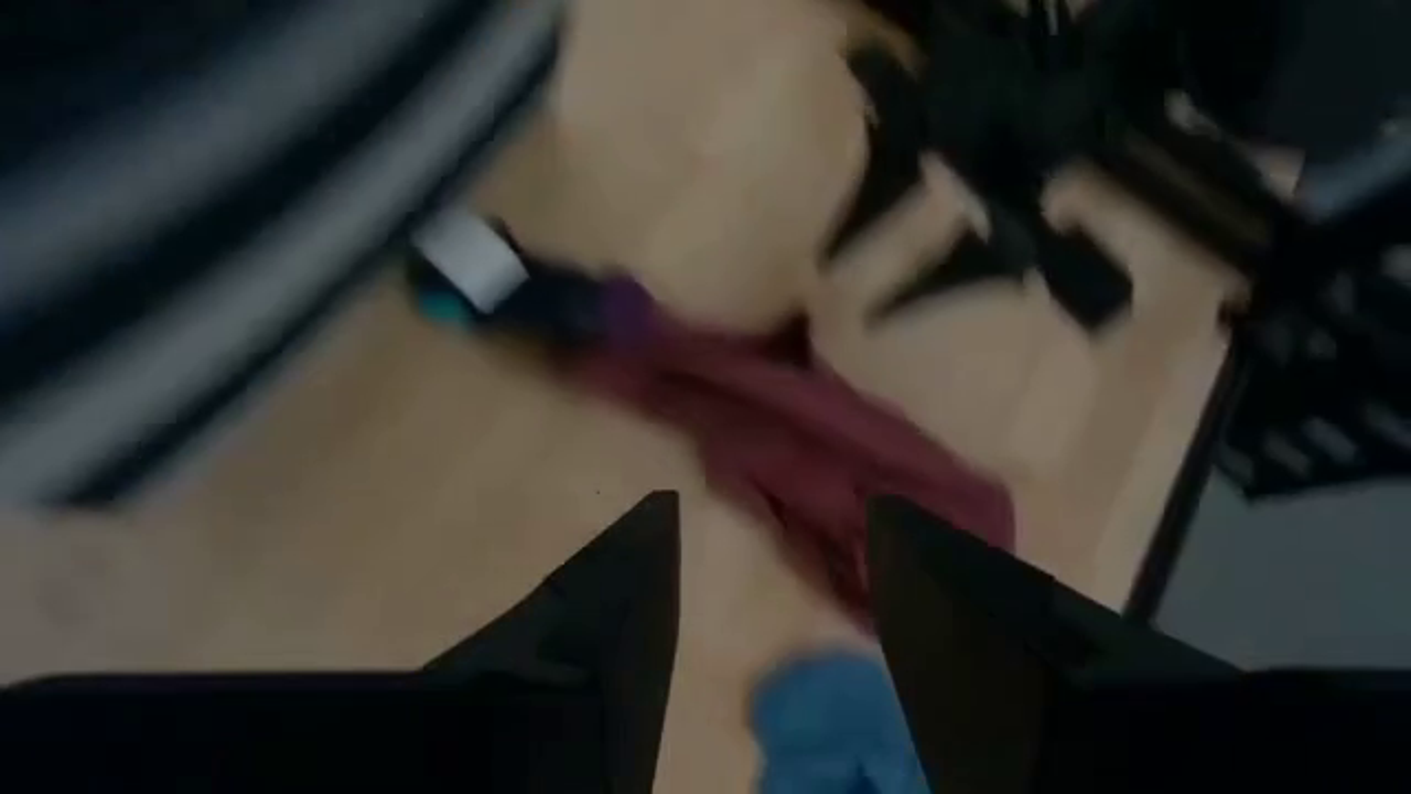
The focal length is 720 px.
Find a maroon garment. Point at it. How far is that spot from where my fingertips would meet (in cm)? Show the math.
Where the fingertips would meet: pixel (777, 529), depth ≈ 11.0 cm
Maroon garment: pixel (805, 448), depth ≈ 39.4 cm
Ahead = object depth − fingertip depth = 39.4 − 11.0 = 28.4 cm
Right of the fingertips ≈ 4.2 cm
Down from the fingertips ≈ 0.5 cm
Distance = √(ahead² + right² + down²) = √(28.4² + 4.2² + 0.5²) = 28.7 cm
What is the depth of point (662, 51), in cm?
49.9
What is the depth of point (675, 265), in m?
0.450
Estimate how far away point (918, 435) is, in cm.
40.4
